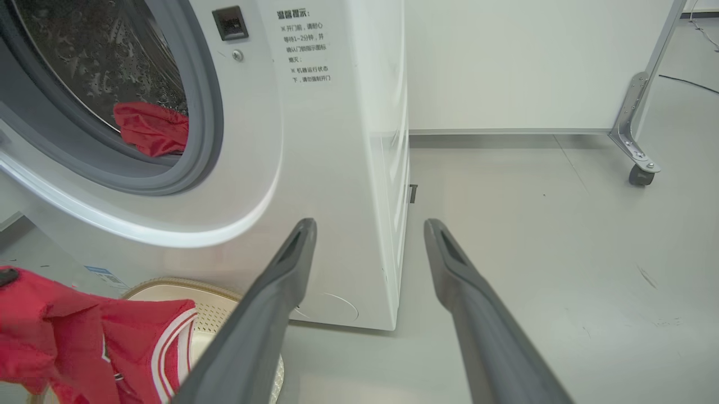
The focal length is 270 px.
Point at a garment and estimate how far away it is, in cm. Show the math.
Pixel: (153, 127)
Opposite edges: (143, 152), (155, 105)
Size in the image = √((155 − 143)² + (152 − 105)²) = 49 px
True size ≈ 6.8 cm
Depth = focal length × true size / size in the image = 270 × 6.8 / 49 = 37.5 cm
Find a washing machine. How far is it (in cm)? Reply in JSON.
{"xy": [281, 70], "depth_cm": 19.9}
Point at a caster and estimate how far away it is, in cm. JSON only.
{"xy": [640, 177], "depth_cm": 64.2}
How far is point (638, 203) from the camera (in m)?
0.615
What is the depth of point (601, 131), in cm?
74.5
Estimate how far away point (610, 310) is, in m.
0.448
